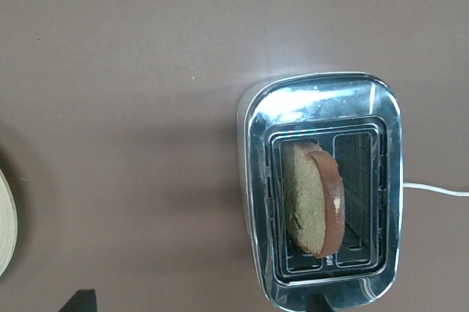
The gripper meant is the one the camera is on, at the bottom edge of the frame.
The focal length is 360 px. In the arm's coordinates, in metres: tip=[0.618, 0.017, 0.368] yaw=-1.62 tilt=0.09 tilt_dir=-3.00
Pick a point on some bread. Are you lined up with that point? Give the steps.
Bread: at (311, 198)
Where the gripper would land: (214, 160)
Gap right in the picture ≈ 0.091 m
Gap up in the picture ≈ 0.000 m
Picture right, in the arm's axes = (cos(yaw), sin(yaw)) = (cos(-1.62), sin(-1.62)) = (-0.049, -0.999)
Picture up, in the arm's axes = (-sin(yaw), cos(yaw)) = (0.999, -0.049)
Move = gap right × picture right + gap up × picture up = 0.091 × (-0.049, -0.999) + 0.000 × (0.999, -0.049) = (-0.004, -0.091) m
Target = tip + move = (0.618, 0.017) + (-0.004, -0.091) = (0.614, -0.074) m
Length of the move = √((-0.004)² + (-0.091)²) = 0.091 m
Lined up (within 0.02 m)? 0.091 ≥ 0.02, so no
